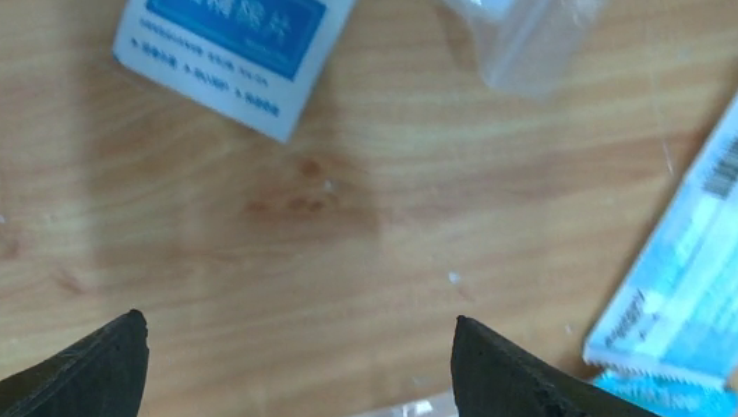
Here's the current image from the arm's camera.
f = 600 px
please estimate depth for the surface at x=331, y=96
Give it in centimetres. About 16.5 cm
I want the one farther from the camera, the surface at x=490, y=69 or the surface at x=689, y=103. The surface at x=689, y=103
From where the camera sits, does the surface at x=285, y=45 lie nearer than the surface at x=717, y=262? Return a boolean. True
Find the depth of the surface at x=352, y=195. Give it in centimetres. About 17.6 cm
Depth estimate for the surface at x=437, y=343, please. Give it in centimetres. About 20.0 cm
